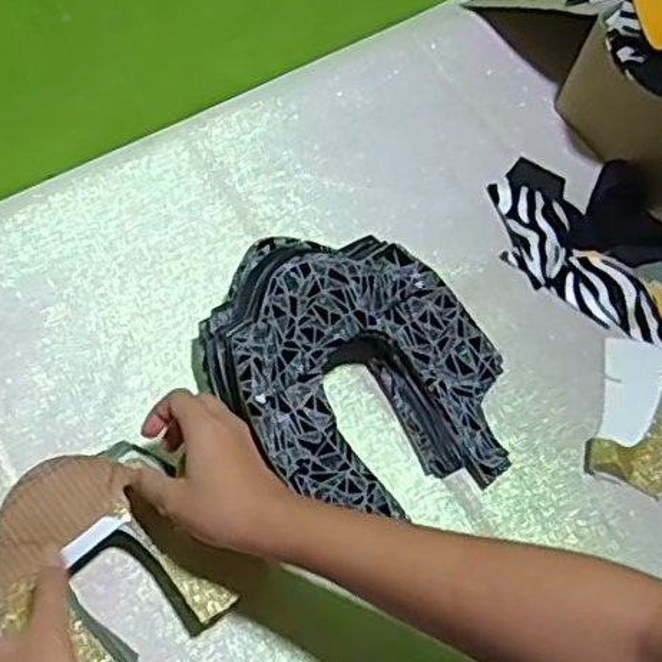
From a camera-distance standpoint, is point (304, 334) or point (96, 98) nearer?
point (304, 334)

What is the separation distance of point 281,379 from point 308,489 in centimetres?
8.2

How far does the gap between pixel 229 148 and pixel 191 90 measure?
61 millimetres

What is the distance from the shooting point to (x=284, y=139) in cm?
73.5

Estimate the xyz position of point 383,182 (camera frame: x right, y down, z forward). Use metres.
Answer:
(0.047, -0.134, 0.729)

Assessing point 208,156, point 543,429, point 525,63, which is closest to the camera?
point 543,429

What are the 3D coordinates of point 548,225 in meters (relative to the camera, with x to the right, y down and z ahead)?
(0.186, -0.091, 0.699)

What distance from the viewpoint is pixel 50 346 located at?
2.082 ft

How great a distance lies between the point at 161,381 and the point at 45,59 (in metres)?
0.259

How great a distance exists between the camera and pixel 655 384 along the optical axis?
2.140ft

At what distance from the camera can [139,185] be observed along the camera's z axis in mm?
696

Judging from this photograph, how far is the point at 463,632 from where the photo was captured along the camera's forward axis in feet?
1.317

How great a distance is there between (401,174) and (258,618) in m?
0.399

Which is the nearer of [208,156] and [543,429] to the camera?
[543,429]

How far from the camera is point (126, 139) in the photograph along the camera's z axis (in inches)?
28.08

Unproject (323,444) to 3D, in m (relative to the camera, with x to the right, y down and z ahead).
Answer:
(-0.006, 0.082, 0.585)

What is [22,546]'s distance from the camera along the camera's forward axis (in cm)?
50.8

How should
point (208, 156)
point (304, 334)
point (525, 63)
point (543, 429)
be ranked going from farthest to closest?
point (525, 63), point (208, 156), point (543, 429), point (304, 334)

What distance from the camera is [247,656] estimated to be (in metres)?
0.543

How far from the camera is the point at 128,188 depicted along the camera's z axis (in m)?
0.694

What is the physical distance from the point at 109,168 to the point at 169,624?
1.255 ft

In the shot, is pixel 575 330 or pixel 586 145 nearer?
pixel 575 330

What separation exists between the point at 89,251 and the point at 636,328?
1.503 ft
